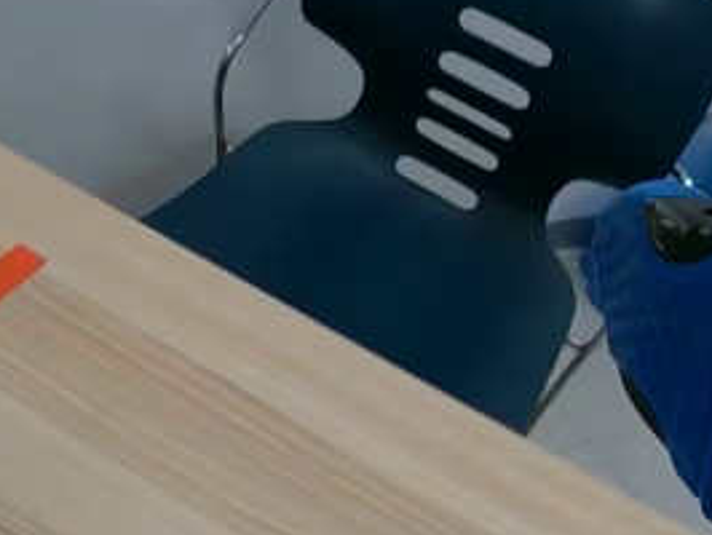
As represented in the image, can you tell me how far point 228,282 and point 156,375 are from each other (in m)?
0.09

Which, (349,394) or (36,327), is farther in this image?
(349,394)

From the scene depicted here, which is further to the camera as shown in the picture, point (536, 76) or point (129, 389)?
point (536, 76)

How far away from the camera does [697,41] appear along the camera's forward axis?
45.61 inches

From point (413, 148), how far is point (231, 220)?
0.957 feet

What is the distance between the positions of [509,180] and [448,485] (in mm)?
854

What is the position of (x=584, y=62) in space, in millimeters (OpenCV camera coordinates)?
(262, -236, 1197)

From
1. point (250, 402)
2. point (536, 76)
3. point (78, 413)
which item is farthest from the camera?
point (536, 76)

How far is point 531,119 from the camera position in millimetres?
1280

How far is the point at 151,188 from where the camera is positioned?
140.7 cm

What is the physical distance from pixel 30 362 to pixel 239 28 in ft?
2.78

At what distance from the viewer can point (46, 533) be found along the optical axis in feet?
1.48

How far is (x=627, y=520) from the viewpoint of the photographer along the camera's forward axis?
0.59m

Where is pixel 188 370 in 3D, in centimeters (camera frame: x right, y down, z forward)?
(-8.7, 5.3, 55.0)

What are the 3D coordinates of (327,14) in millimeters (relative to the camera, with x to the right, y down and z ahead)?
(-34, -305, 1245)

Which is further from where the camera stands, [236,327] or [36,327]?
[236,327]

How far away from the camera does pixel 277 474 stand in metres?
0.52

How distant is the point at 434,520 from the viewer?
0.54m

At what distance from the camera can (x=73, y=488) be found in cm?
47.4

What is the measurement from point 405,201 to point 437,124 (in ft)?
0.36

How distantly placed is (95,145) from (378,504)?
34.44 inches

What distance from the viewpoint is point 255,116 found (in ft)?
4.63

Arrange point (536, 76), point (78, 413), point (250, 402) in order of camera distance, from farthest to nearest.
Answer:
point (536, 76)
point (250, 402)
point (78, 413)
